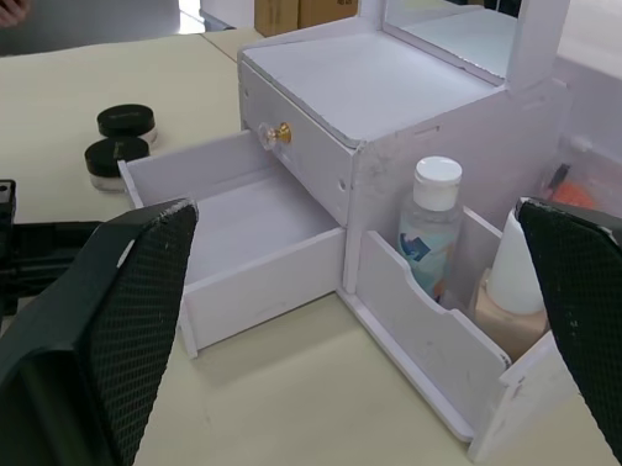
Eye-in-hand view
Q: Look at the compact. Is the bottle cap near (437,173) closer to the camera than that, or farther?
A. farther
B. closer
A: B
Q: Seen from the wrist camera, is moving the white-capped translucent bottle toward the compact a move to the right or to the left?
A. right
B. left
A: B
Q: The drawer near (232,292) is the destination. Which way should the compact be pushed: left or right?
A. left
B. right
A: B
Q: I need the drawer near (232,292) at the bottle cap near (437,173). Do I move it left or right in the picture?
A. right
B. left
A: A
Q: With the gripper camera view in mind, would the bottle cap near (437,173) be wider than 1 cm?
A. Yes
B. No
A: A
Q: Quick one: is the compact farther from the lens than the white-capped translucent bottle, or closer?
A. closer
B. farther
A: B
